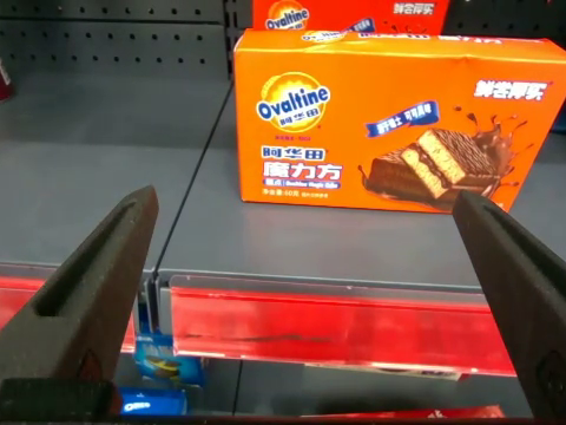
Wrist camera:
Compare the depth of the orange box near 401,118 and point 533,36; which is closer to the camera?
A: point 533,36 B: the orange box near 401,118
B
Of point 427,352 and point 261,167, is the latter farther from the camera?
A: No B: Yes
B
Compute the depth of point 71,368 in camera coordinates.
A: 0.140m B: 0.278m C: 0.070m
C
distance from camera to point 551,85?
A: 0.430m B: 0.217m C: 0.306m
B
